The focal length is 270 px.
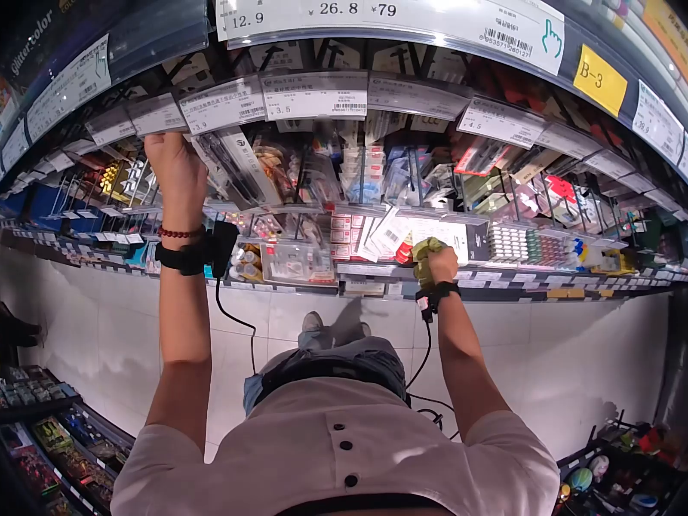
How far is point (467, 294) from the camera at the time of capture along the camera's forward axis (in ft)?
3.908

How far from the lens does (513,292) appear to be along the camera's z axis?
114.6cm

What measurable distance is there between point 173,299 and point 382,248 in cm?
51.4

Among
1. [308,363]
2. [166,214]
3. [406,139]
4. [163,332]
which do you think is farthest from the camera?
[406,139]

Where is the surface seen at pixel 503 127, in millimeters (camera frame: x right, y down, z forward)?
(135, -113, 175)

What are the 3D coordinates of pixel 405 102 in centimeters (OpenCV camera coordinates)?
(4.7, -12.4, 17.9)

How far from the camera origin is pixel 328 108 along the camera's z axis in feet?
0.593

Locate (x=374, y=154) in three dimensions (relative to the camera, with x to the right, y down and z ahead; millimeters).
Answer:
(56, -197, 475)

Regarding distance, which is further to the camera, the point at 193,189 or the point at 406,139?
the point at 406,139

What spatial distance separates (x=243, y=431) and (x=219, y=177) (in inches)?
11.54

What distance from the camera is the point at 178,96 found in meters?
0.163

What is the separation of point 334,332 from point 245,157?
111.3cm

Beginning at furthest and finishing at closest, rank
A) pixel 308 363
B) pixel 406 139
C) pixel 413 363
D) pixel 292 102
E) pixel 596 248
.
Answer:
pixel 413 363 > pixel 596 248 > pixel 406 139 > pixel 308 363 > pixel 292 102

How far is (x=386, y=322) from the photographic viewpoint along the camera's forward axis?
1.300 metres

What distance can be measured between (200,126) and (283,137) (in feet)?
1.155

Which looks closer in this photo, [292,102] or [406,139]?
[292,102]

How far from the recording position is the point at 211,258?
0.298 m

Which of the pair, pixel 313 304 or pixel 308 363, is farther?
pixel 313 304

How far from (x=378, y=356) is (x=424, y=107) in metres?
0.424

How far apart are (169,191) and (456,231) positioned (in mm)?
664

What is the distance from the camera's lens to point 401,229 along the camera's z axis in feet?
2.222

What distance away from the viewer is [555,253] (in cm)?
62.9

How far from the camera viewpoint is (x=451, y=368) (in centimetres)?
36.9
